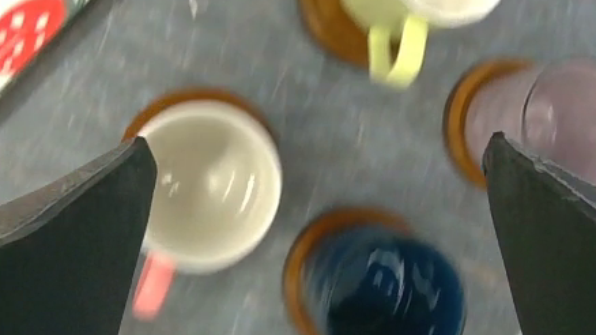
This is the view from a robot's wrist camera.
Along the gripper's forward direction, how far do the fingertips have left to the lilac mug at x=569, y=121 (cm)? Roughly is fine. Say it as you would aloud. Seventeen centimetres.
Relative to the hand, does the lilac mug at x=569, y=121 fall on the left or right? Right.
